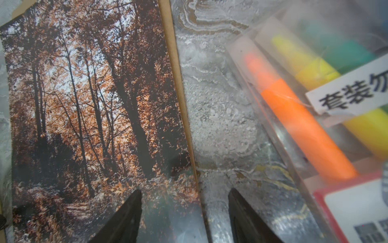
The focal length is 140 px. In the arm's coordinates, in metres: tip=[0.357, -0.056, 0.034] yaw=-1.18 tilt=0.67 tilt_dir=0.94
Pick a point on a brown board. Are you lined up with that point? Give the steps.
Brown board: pixel (178, 84)
Spot straight below the gripper: (192, 186)
Offset right in the picture ~ -0.012 m
Offset up in the picture ~ 0.082 m
Picture right, in the arm's axes = (cos(yaw), sin(yaw)) = (cos(-1.18), sin(-1.18)) = (0.381, -0.925)
Picture up, in the arm's axes = (-sin(yaw), cos(yaw)) = (0.925, 0.381)
Move = offset right * picture right + offset up * picture up = -0.012 * (0.381, -0.925) + 0.082 * (0.925, 0.381) = (0.071, 0.042) m
New position = tip + move = (0.357, -0.056) + (0.071, 0.042) = (0.428, -0.014) m
Length of the move = sqrt(0.071**2 + 0.042**2) = 0.082 m
Lined up (within 0.02 m)? 0.082 >= 0.02, so no
